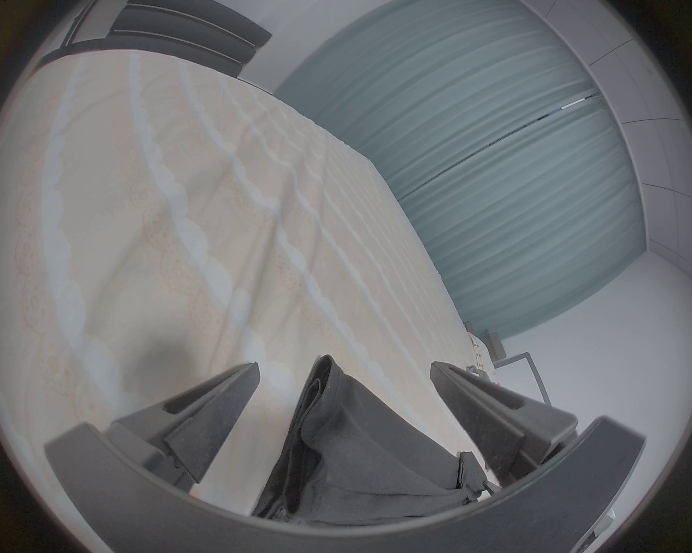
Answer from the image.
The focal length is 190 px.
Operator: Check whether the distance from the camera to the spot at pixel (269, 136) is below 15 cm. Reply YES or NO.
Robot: NO
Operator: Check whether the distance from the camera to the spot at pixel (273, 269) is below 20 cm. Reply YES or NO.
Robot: YES
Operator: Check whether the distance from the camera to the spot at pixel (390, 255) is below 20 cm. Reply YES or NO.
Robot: NO
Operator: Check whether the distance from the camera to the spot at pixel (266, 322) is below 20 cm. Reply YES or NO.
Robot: YES
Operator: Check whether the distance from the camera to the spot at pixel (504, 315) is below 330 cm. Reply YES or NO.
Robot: YES
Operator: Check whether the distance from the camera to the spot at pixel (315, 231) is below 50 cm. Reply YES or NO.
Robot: YES
